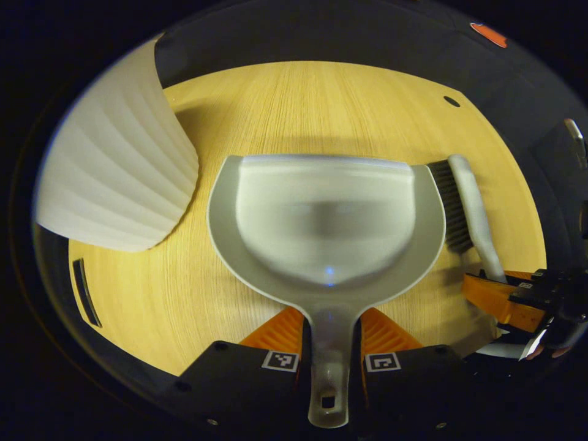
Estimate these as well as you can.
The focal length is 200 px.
[request] Checking: how far is the spot at column 307, row 174 from my camera right now? Measure in inches.
[reply] Roughly 6.8 in
[request] please estimate depth for the dustpan seen at column 326, row 220
Measure in inches.
[reply] Roughly 6.5 in
[request] Work out whether the spot at column 463, row 119 or the spot at column 265, row 224 is the more distant one.
[reply] The spot at column 463, row 119
[request] depth from camera for the spot at column 414, row 236
Measure in inches.
[reply] Roughly 5.8 in
[request] how far is the spot at column 307, row 174 from the dustpan seen at column 326, row 220 in real life
Measure in inches.
[reply] Roughly 2.0 in
[request] Along the viewing direction, how far away is the spot at column 397, row 162? Measure in inches.
[reply] Roughly 6.4 in
